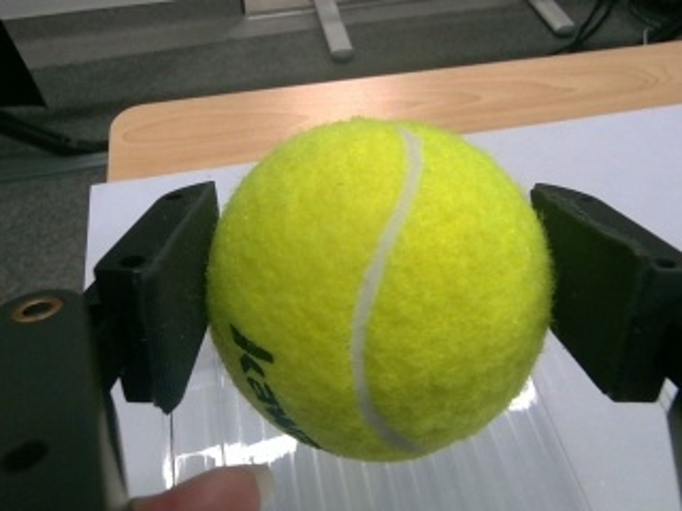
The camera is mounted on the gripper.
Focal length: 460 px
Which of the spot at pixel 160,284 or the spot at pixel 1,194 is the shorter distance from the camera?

spot at pixel 160,284

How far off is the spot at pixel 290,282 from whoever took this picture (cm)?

7.6

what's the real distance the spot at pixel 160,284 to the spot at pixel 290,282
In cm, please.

2.2

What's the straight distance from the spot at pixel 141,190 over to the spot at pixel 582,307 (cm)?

26.9

